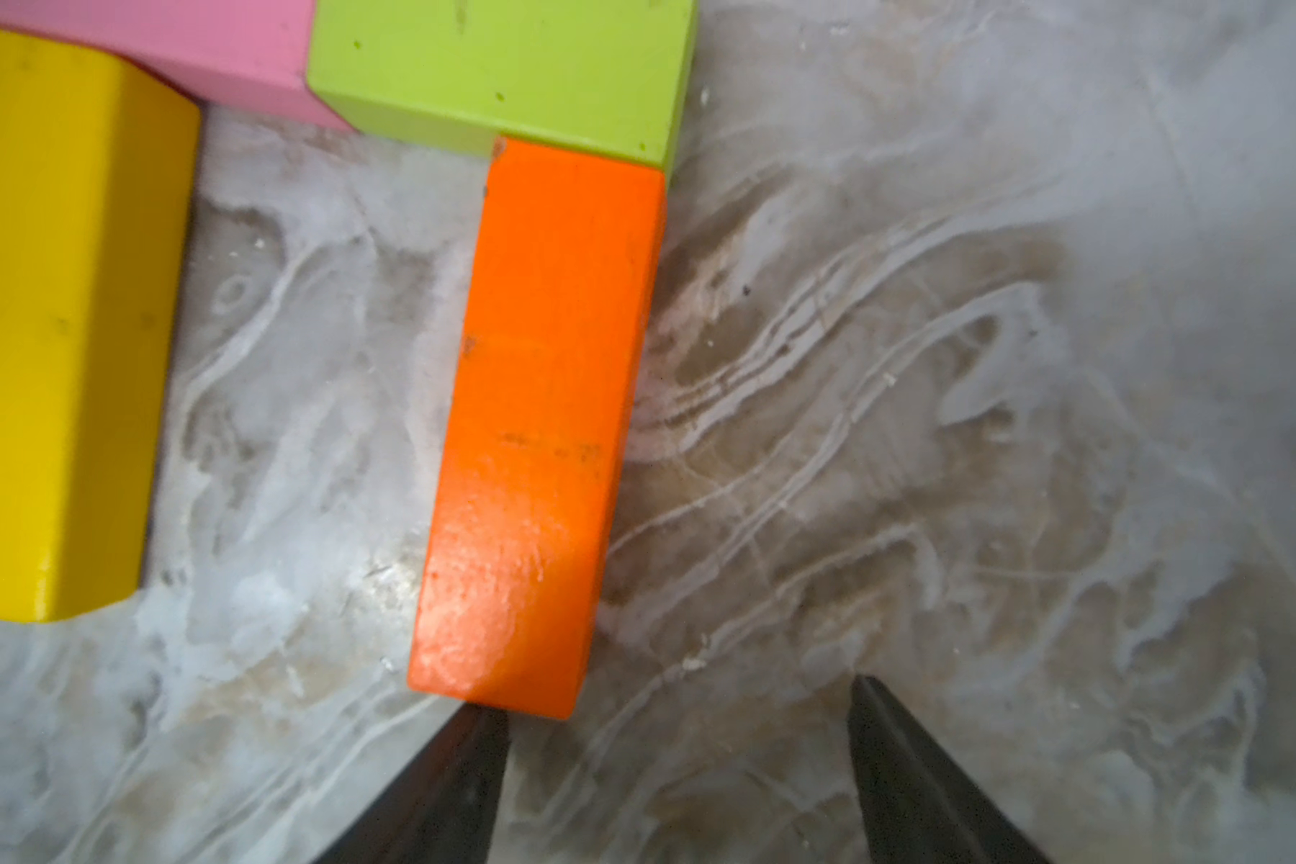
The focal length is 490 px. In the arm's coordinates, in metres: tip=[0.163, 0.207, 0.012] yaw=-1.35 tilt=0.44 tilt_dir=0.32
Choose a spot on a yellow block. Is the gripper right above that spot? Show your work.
Yellow block: pixel (127, 187)
Where the gripper would land: (684, 700)
Error right in the picture ≈ -0.094 m
Error up in the picture ≈ 0.088 m
Picture right, in the arm's axes = (cos(yaw), sin(yaw)) = (cos(-1.35), sin(-1.35)) = (0.219, -0.976)
Picture up, in the arm's axes = (-sin(yaw), cos(yaw)) = (0.976, 0.219)
Move = error right × picture right + error up × picture up = -0.094 × (0.219, -0.976) + 0.088 × (0.976, 0.219) = (0.065, 0.111) m
New position = tip + move = (0.163, 0.207) + (0.065, 0.111) = (0.228, 0.318) m
Distance to move = √(0.065² + 0.111²) = 0.129 m
Lined up (within 0.02 m)? 0.129 ≥ 0.02, so no
